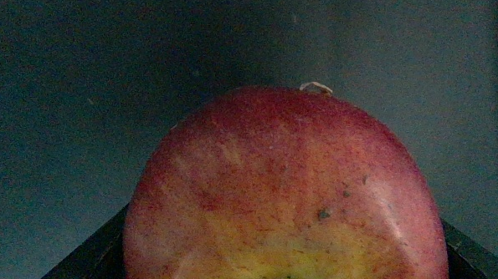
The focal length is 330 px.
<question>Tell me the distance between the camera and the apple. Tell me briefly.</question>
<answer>I'd estimate 58 mm.</answer>
